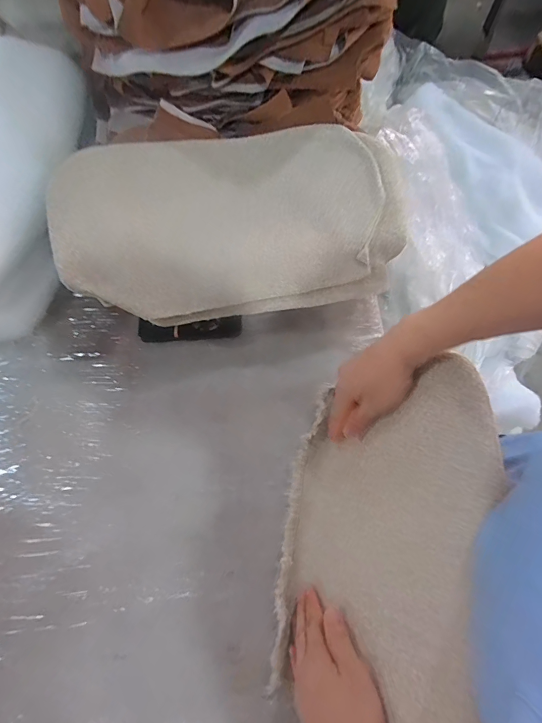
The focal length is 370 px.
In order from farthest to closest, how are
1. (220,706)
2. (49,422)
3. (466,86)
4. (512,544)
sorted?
(466,86), (49,422), (220,706), (512,544)

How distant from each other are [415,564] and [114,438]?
43.0cm

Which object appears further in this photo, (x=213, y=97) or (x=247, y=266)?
(x=213, y=97)

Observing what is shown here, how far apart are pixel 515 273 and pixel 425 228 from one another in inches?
14.99

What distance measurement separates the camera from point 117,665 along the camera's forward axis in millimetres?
460

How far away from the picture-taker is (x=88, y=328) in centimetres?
60.2

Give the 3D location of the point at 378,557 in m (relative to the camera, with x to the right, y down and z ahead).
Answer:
(0.119, 0.216, 0.411)

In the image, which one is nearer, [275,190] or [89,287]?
[89,287]

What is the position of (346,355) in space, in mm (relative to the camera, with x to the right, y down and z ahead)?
(120, -10, 592)

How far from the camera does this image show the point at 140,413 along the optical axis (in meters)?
0.568

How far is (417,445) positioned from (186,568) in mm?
343

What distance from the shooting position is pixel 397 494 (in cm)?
41.4

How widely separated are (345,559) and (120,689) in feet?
1.052

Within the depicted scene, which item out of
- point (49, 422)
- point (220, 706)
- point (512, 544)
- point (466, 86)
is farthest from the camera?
point (466, 86)

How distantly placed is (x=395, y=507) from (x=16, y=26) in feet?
3.325

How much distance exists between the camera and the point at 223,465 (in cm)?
53.7

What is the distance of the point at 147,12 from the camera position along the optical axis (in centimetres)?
45.8

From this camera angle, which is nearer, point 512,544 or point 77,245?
point 512,544

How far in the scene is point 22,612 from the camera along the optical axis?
0.490 m

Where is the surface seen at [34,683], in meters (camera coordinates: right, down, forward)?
(-0.294, 0.399, 0.461)

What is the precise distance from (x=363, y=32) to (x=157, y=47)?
287 millimetres

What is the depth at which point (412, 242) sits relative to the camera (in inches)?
26.47

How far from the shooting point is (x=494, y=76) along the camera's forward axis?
3.305ft
